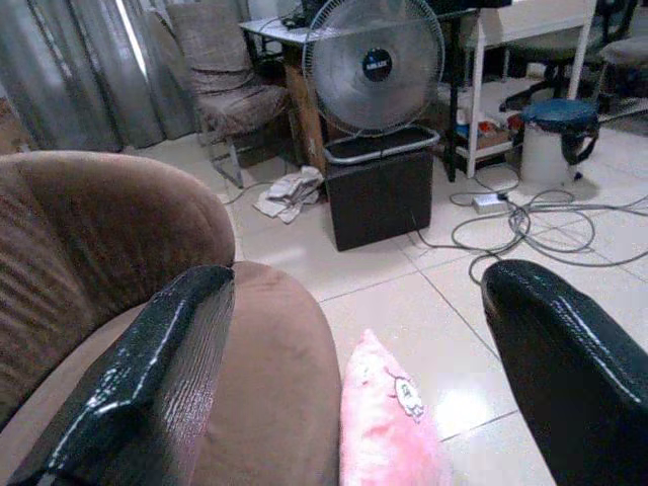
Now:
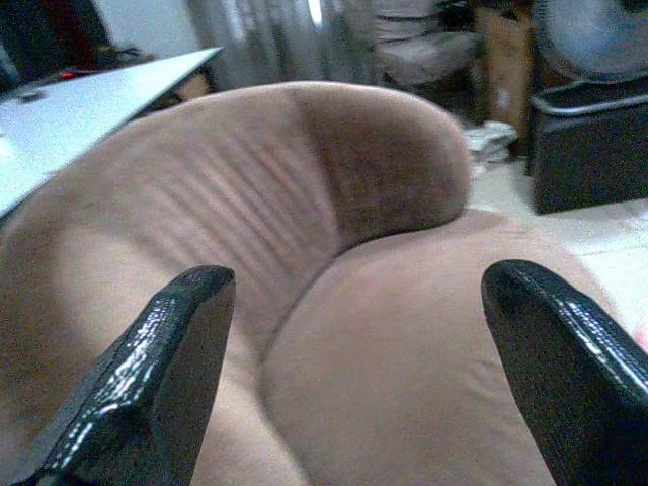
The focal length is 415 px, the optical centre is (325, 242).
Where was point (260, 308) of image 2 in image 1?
out of view
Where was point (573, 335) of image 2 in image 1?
on the gripper
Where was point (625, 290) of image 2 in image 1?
[399, 316]
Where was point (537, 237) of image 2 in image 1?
[284, 287]
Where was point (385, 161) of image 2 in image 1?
[130, 229]
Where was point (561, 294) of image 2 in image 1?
on the gripper
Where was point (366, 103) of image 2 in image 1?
[103, 173]
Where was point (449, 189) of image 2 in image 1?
[204, 250]
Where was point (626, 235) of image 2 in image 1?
[406, 265]
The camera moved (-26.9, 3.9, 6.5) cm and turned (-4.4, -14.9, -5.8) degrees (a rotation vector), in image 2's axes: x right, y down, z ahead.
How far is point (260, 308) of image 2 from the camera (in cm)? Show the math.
In image 1: out of view, so can't triangulate
Depth by eye ≈ 66.3 cm
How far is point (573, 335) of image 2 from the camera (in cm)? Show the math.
In image 1: it moves with the camera, so can't triangulate
Depth by eye ≈ 6.7 cm
